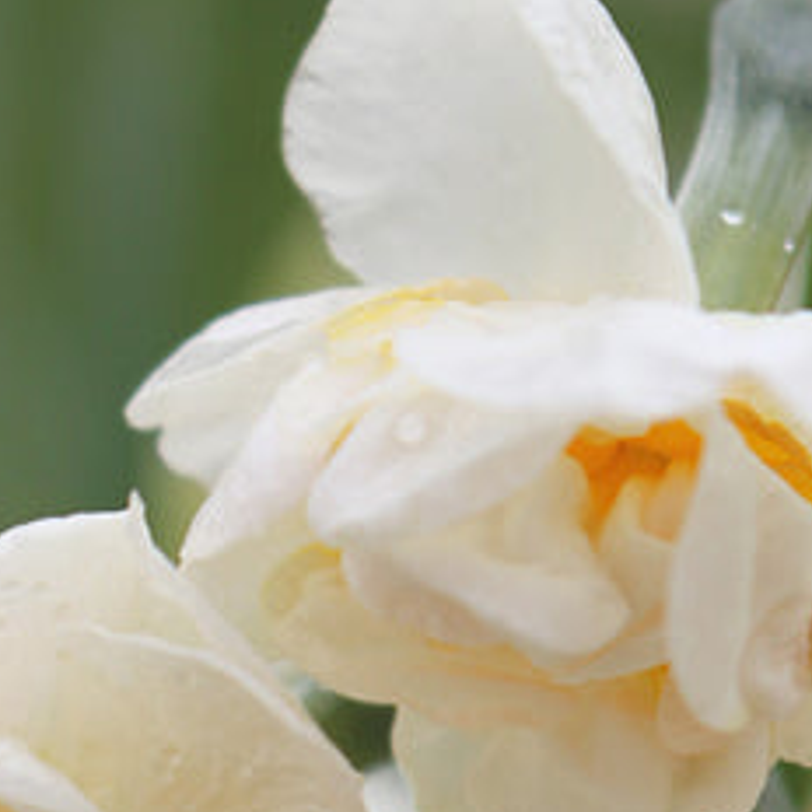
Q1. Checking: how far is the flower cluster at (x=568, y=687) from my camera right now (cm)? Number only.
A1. 17.6

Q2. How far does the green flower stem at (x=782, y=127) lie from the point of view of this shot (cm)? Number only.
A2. 19.0

